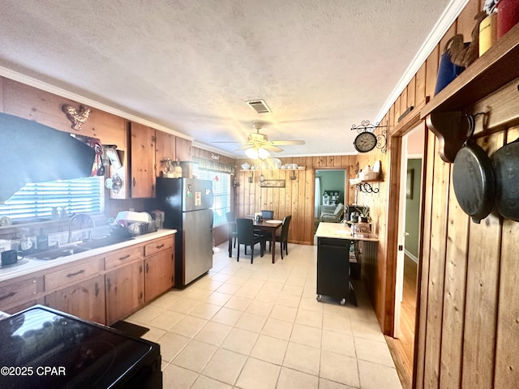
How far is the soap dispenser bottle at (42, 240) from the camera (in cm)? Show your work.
Opposite edges: (41, 227), (41, 250)
Real span ≈ 21.5 cm
Span in pixels = 250 − 227 = 23 px
Focal length ≈ 220 px
Depth = focal length × real span ÷ span in pixels = 220 × 21.5 ÷ 23 = 205.7 cm
